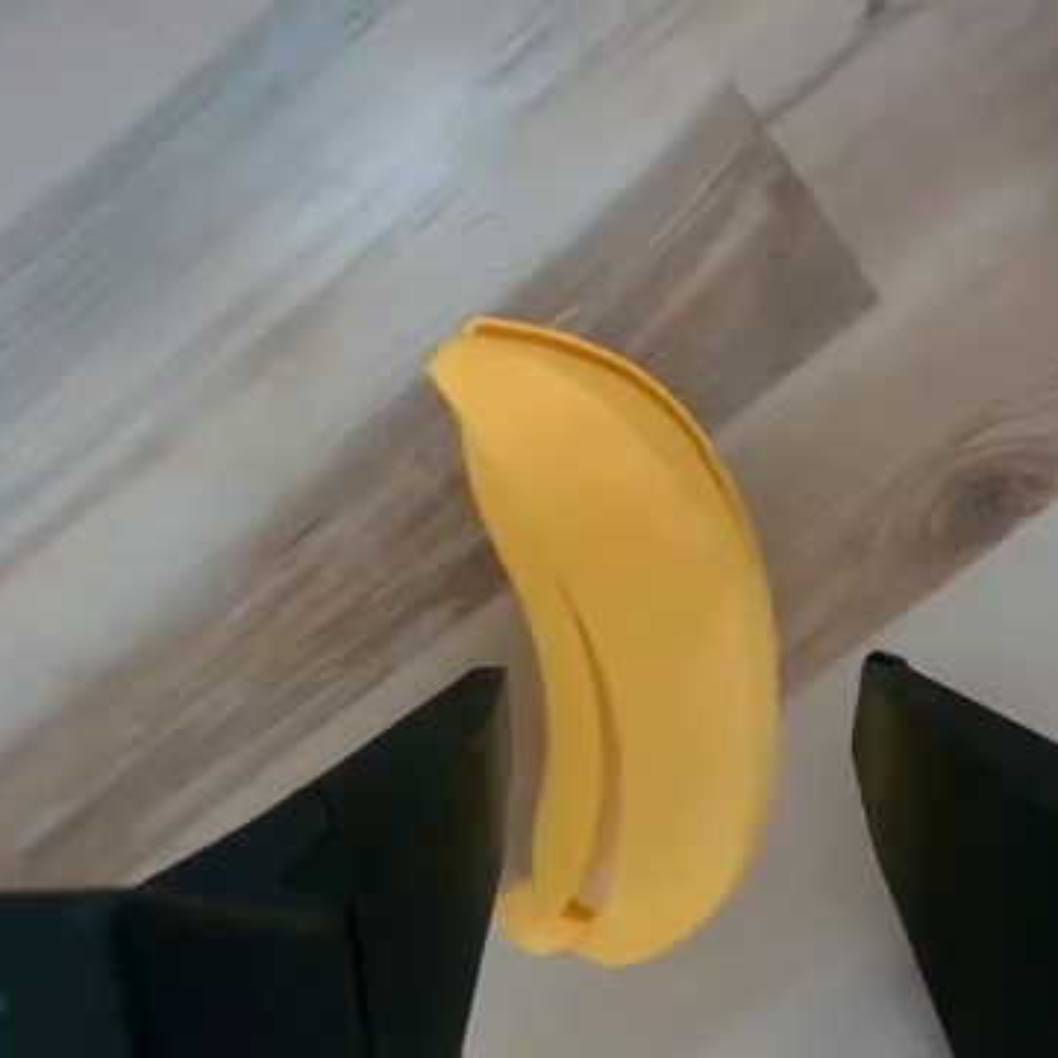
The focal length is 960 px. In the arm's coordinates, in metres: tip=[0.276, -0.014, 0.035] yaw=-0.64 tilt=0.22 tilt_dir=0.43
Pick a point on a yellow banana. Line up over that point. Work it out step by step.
Yellow banana: pixel (624, 677)
Where the gripper would land: (653, 666)
Offset right in the picture ≈ -0.004 m
Offset up in the picture ≈ -0.002 m
Picture right, in the arm's axes = (cos(yaw), sin(yaw)) = (cos(-0.64), sin(-0.64)) = (0.802, -0.597)
Picture up, in the arm's axes = (-sin(yaw), cos(yaw)) = (0.597, 0.802)
Move = offset right × picture right + offset up × picture up = -0.004 × (0.802, -0.597) + (-0.002) × (0.597, 0.802) = (-0.004, 0.001) m
Goal = tip + move = (0.276, -0.014) + (-0.004, 0.001) = (0.272, -0.013) m
Distance to move = √((-0.004)² + 0.001²) = 0.004 m
Already lined up (within 0.02 m)? 0.004 < 0.02, so yes
